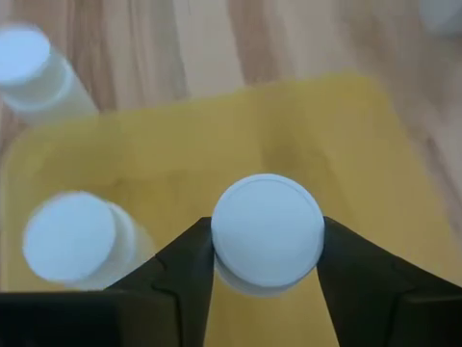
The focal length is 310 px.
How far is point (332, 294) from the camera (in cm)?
8.8
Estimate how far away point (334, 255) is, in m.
0.086
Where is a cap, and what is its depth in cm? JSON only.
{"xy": [267, 225], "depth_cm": 9.6}
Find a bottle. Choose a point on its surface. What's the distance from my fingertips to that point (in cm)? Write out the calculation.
Where the fingertips would meet: at (265, 228), depth: about 10.9 cm
Bottle: at (23, 66), depth: about 15.2 cm
Ahead = object depth - fingertip depth = 15.2 - 10.9 = 4.3 cm
Right of the fingertips: about -11.4 cm
Down from the fingertips: about -7.2 cm
Distance = sqrt(ahead^2 + right^2 + down^2) = sqrt(4.3^2 + (-11.4)^2 + (-7.2)^2) = 14.2 cm
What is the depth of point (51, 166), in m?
0.158
